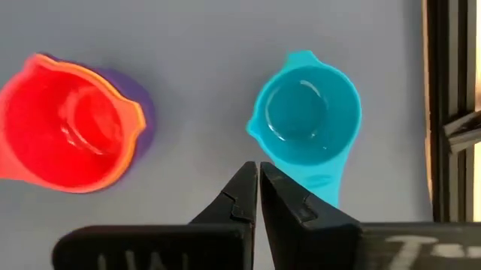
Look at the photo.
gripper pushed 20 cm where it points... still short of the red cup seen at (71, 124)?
no

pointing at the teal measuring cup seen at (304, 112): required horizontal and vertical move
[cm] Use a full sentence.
Pointing the fingers straight at the teal measuring cup seen at (304, 112) calls for a shift of 4.2 cm to the right and 0.2 cm up.

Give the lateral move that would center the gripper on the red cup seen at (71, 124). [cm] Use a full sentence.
To line the gripper up with the red cup seen at (71, 124), it needs to move 13.3 cm to the left.

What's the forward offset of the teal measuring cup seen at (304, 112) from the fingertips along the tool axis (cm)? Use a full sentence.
Counting only the direction the gripper points, the teal measuring cup seen at (304, 112) is ahead of the jaw tips by 9.7 cm.

